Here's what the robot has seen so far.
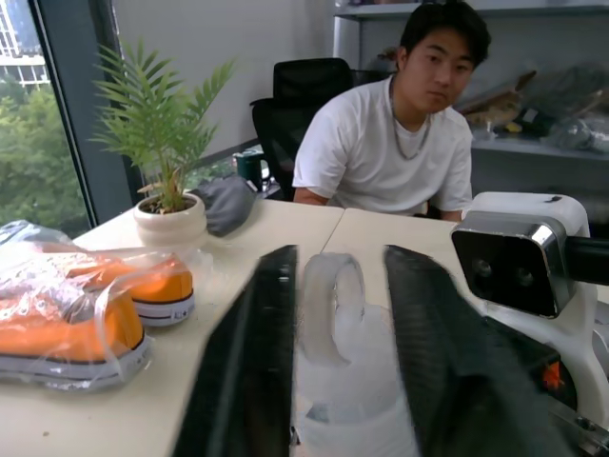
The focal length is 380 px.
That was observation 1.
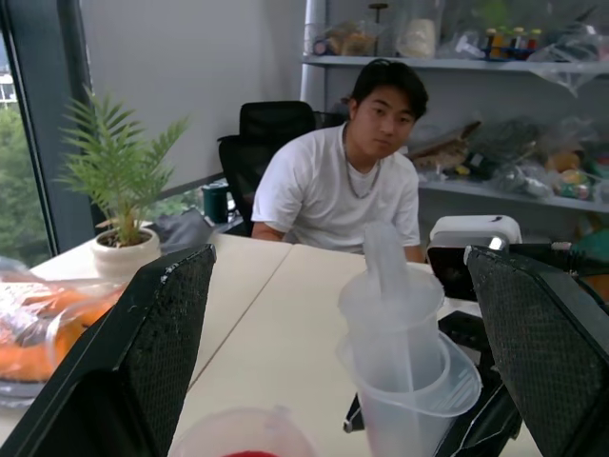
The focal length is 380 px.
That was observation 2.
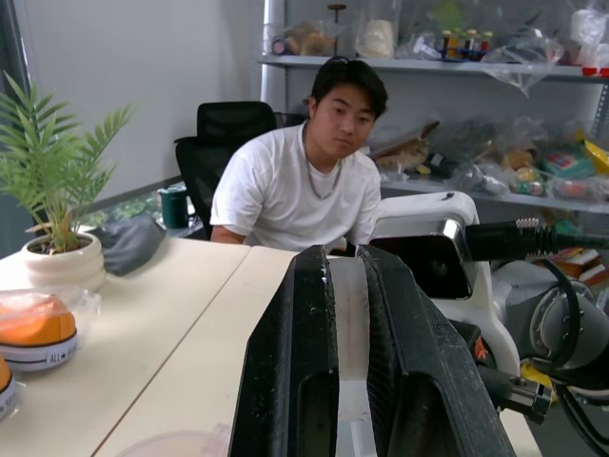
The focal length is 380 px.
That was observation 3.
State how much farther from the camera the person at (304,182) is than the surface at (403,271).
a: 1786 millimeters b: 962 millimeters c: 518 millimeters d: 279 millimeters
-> b
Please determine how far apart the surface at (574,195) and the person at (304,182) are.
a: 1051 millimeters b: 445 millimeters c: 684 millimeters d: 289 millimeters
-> a
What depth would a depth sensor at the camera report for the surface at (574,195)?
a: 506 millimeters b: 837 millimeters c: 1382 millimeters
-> c
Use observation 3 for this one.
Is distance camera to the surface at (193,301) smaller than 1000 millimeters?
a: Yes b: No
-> a
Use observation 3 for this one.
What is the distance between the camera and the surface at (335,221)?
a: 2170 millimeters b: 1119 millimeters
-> b
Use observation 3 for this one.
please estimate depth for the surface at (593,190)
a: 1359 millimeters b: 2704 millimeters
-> a
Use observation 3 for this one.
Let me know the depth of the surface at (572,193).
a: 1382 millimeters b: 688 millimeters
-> a
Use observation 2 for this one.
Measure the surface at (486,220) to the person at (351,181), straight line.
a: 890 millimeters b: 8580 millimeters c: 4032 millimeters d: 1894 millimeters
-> a
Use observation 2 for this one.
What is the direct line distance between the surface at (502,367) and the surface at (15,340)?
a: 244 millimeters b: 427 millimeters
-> b
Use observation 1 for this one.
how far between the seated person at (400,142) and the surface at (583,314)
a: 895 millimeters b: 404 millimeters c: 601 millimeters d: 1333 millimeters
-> a
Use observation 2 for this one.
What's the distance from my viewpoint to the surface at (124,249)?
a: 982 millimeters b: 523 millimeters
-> b
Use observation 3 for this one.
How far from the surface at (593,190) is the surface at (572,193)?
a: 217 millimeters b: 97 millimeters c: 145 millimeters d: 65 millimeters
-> d
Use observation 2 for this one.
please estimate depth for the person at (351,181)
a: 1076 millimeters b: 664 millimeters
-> a
